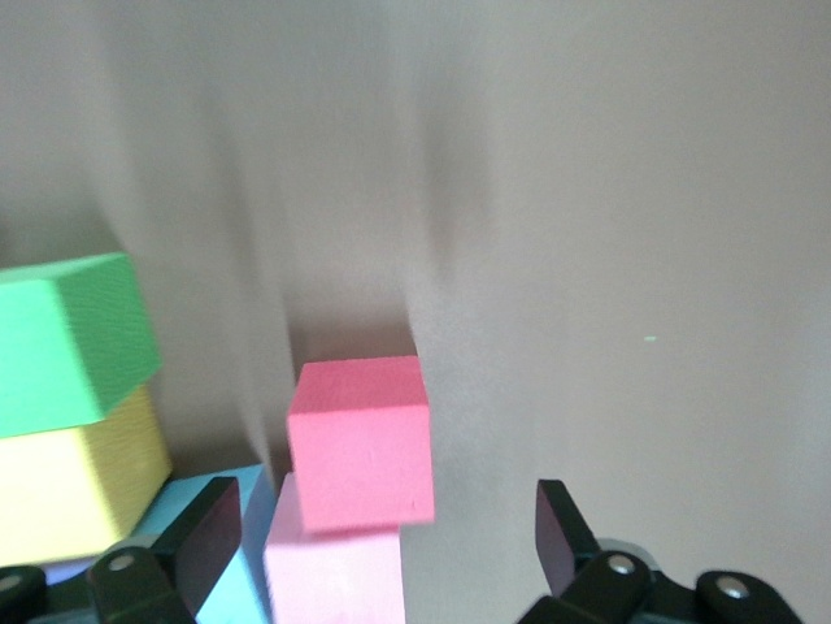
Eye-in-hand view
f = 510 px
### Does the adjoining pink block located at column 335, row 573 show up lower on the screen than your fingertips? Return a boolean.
true

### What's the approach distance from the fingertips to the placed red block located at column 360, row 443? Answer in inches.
1.3 in

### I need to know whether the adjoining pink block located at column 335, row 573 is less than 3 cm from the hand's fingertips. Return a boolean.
false

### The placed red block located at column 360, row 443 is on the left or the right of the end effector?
left

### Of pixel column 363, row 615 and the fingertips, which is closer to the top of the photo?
the fingertips

